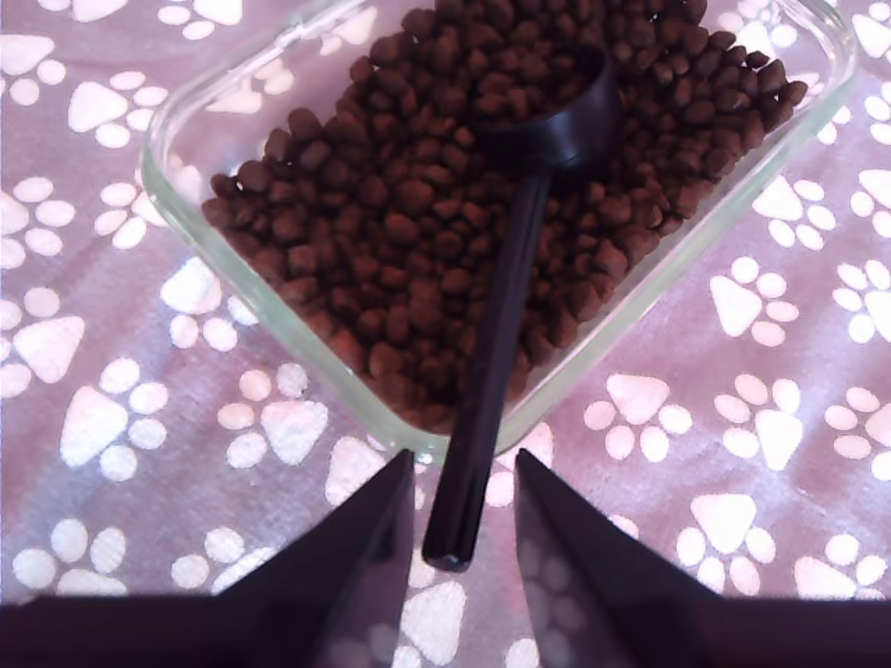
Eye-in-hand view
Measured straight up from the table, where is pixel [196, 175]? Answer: 2 in.
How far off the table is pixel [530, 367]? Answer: 2 in.
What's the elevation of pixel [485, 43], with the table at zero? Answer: 2 in.
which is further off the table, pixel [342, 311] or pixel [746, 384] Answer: Pixel [342, 311].
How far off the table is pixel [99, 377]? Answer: 0 in.
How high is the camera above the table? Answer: 8 in.
